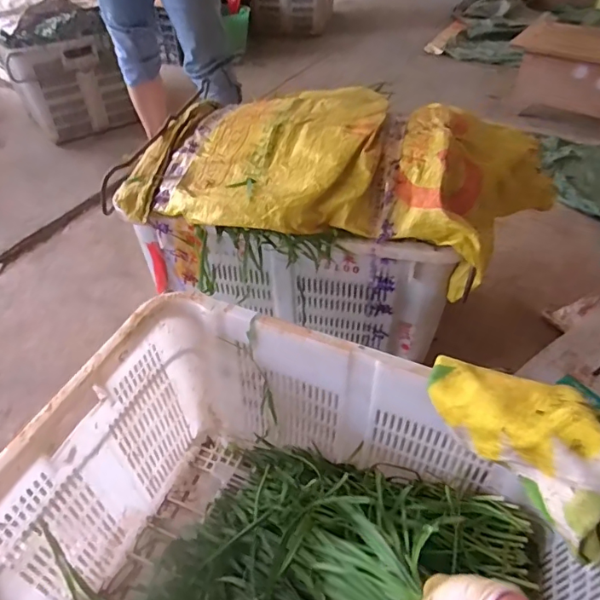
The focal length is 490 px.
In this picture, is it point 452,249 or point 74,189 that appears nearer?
point 452,249

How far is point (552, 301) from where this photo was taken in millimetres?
1239

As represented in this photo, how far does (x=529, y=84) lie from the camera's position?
77.85 inches

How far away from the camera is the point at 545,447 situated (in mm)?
528

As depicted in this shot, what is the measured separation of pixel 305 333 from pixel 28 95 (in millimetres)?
1781

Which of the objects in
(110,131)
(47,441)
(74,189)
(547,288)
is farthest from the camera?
(110,131)

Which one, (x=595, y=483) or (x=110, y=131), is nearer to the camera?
(x=595, y=483)

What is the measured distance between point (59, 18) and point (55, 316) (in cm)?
114.1

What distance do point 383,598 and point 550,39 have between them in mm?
2139

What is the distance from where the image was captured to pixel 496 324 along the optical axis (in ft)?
4.006

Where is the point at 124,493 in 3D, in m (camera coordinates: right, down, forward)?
(-0.283, 0.313, 0.795)

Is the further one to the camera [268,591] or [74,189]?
[74,189]

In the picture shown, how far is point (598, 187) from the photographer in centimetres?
162.2

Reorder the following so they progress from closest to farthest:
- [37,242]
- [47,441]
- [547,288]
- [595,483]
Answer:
[595,483] → [47,441] → [547,288] → [37,242]

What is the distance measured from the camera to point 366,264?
34.40 inches

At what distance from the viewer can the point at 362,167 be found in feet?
2.747

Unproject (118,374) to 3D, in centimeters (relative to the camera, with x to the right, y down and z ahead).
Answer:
(-26.0, 10.7, 70.4)

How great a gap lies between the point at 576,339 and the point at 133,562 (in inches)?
38.09

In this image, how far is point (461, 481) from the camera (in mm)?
743

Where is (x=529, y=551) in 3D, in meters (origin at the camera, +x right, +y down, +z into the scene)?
(0.332, 0.364, 0.712)

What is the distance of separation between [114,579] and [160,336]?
0.410m

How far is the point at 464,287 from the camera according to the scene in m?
0.837

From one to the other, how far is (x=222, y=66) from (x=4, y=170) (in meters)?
1.005
